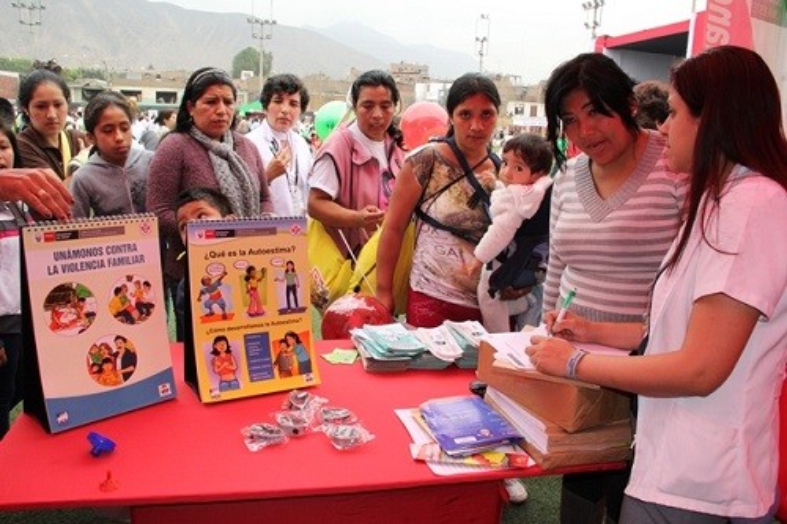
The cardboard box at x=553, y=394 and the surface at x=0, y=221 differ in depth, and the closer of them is the cardboard box at x=553, y=394.
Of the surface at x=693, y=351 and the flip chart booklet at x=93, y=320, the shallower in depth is the surface at x=693, y=351.
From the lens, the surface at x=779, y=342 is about 1.71 m away.
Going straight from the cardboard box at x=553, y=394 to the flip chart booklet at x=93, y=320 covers 0.98 m.
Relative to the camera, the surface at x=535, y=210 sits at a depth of 2.71 m.
